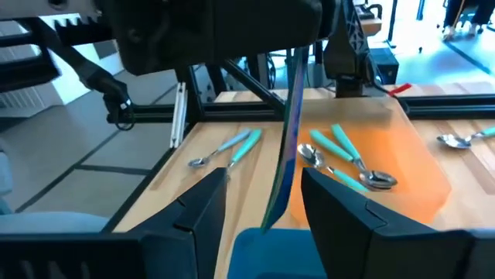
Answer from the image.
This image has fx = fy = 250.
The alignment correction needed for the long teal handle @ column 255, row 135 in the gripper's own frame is 7 millimetres to the right and 117 millimetres down.
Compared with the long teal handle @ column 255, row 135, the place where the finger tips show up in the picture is lower.
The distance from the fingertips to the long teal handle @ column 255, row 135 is 410 millimetres.
